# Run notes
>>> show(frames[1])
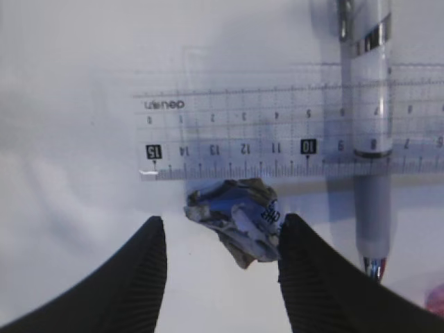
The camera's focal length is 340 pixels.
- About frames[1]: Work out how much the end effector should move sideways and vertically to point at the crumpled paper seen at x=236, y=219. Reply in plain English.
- Correction is 6 mm right and 4 mm up.
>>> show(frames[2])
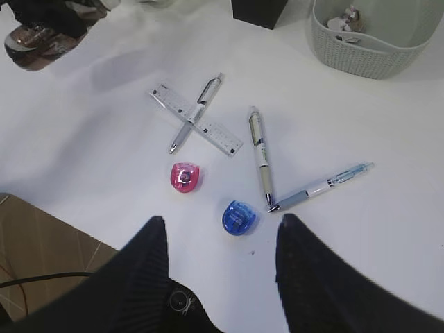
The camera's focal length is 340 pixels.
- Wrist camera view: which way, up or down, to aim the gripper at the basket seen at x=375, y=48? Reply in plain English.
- Up, in the image.
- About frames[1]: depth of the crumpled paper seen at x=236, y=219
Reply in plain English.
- Estimated at 117 mm.
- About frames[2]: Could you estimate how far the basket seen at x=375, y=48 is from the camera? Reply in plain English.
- Its depth is about 422 mm.
